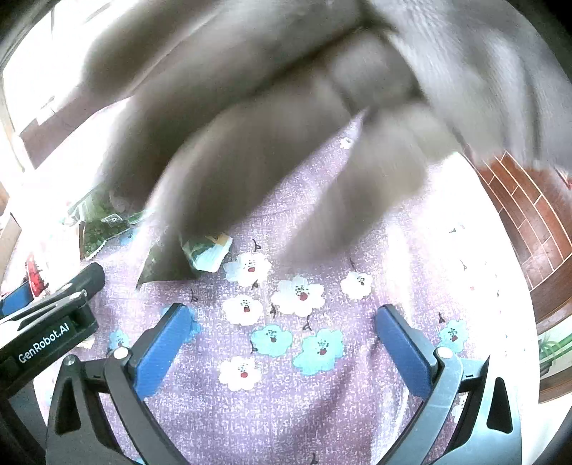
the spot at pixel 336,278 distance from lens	12.6cm
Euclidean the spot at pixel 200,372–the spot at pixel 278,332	5.1cm
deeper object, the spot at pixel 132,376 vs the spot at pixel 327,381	the spot at pixel 327,381
